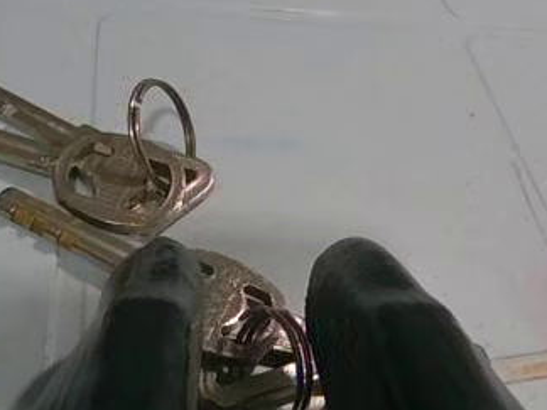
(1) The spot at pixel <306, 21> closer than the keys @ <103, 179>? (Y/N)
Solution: N.
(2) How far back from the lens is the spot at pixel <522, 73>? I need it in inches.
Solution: 8.5 inches.
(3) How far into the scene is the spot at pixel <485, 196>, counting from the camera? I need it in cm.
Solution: 17.0 centimeters.
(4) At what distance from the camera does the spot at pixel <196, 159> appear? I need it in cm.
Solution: 14.0 centimeters.
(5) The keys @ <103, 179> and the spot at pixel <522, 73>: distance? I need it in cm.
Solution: 13.9 centimeters.
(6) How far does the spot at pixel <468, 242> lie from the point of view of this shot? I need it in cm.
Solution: 15.7 centimeters.
